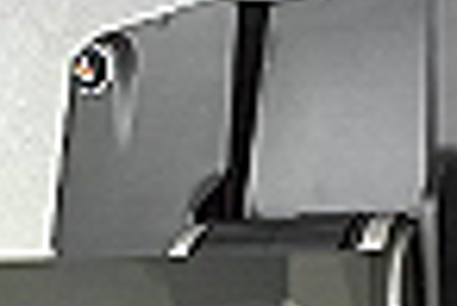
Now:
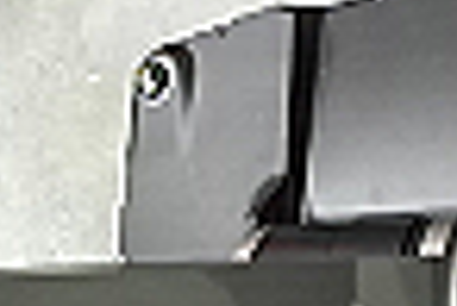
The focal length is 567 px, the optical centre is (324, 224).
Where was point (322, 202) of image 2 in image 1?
[265, 197]
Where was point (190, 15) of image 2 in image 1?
[134, 1]
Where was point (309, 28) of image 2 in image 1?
[253, 21]
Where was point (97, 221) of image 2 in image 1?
[33, 217]
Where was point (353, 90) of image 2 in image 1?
[297, 84]
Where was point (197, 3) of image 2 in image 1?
out of view
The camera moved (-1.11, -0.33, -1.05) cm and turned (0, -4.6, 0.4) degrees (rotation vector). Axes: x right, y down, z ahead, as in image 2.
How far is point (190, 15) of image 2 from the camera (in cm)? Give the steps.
In image 1: (134, 1)
Lens distortion: small
Corrected for the turn = (134, 1) rotated by (0, 4.6, -0.4) degrees = (182, 7)
Disparity in x = 182 - 190 = -8 px, too small to triangulate
Estimated depth ≈ 98.5 cm
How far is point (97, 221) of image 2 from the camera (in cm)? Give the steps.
In image 1: (33, 217)
Lens distortion: small
Corrected for the turn = (33, 217) rotated by (0, 4.6, -0.4) degrees = (88, 219)
Disparity in x = 88 - 97 = -9 px, too small to triangulate
Estimated depth ≈ 109.6 cm
